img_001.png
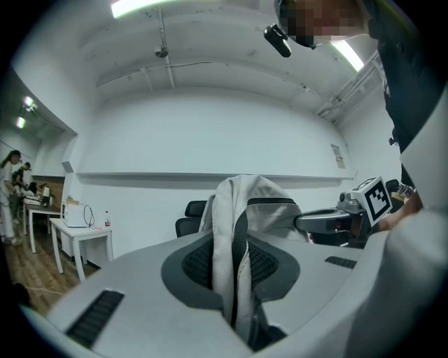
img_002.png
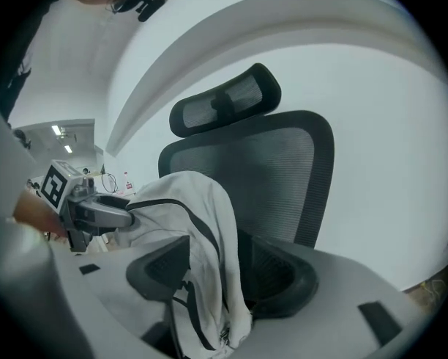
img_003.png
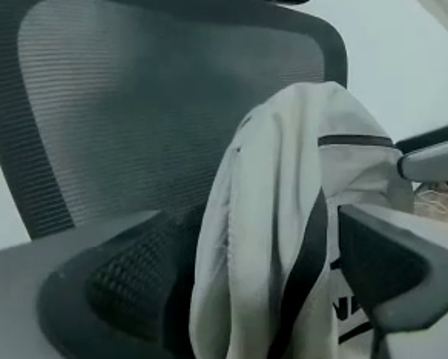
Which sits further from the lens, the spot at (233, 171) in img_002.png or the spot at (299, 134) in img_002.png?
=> The spot at (233, 171) in img_002.png lies farther out.
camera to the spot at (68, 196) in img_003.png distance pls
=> The depth is 22.7 centimetres.
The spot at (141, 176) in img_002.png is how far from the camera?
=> Around 83.1 centimetres.
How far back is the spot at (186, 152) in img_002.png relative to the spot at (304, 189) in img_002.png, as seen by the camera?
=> The spot at (186, 152) in img_002.png is farther by 15.1 centimetres.
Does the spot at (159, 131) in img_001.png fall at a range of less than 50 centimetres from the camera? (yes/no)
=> No.
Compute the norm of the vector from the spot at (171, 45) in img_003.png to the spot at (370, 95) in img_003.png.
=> Somewhere around 64.8 centimetres.
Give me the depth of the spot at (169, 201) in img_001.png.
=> About 109.3 centimetres.
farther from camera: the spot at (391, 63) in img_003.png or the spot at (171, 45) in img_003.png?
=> The farther one is the spot at (391, 63) in img_003.png.
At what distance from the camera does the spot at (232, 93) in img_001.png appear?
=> It's 149.5 centimetres away.
